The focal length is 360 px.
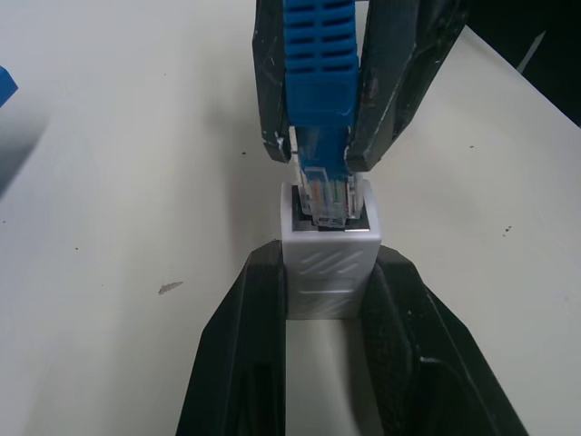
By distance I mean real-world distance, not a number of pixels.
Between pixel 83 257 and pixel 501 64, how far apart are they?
0.226 meters

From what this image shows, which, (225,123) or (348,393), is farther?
(225,123)

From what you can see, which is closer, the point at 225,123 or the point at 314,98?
the point at 314,98

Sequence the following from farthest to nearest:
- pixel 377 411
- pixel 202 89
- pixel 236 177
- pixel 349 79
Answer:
pixel 202 89 → pixel 236 177 → pixel 377 411 → pixel 349 79

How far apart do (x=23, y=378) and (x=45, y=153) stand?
93 millimetres

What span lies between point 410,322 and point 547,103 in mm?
169

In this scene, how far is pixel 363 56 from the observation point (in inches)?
2.43

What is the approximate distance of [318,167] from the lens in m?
0.070

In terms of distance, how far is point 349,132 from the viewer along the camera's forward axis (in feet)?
0.214

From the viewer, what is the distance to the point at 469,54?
0.205m

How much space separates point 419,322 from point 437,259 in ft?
0.162

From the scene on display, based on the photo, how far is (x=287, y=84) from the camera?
0.204 ft

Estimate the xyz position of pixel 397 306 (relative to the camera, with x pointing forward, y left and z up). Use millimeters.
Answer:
(67, -20, -16)

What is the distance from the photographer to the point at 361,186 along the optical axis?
74 mm

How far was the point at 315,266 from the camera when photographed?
0.078m

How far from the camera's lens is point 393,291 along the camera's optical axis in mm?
71

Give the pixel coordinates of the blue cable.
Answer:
[319,74]

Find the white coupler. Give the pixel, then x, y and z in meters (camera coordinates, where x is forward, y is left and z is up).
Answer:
[329,260], at (0.077, -0.008, -0.009)

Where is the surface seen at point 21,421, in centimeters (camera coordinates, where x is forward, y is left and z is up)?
(8.2, 6.2, -4.7)
